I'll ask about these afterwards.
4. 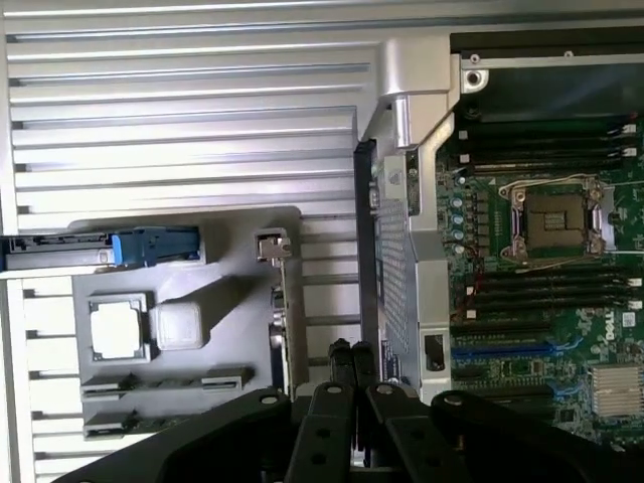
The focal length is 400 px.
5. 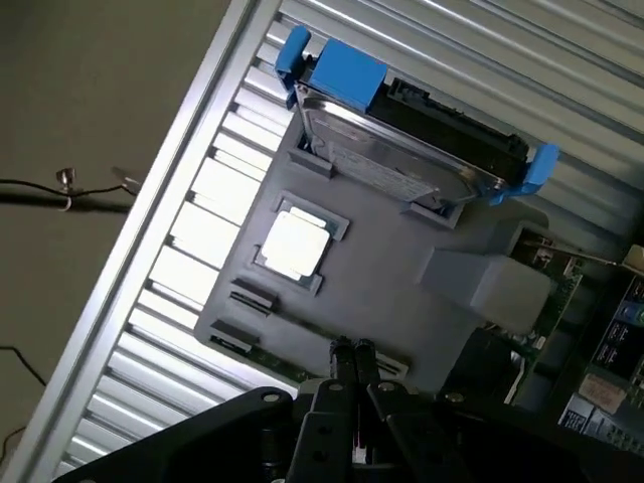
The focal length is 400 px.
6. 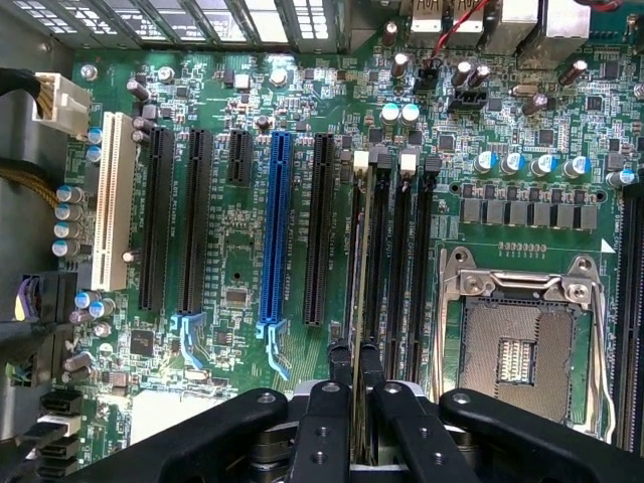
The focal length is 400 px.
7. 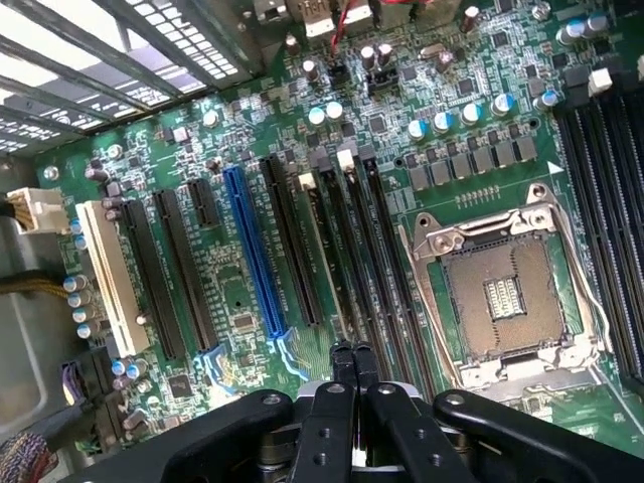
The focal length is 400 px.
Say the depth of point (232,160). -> roughly 21.1 cm
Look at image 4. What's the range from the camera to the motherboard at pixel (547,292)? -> roughly 35.9 cm
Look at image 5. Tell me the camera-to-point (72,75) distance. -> roughly 114.7 cm
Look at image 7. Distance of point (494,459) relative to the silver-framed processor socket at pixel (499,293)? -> roughly 11.8 cm
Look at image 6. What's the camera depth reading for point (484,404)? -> roughly 9.9 cm
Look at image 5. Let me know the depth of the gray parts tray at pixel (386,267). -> roughly 30.6 cm
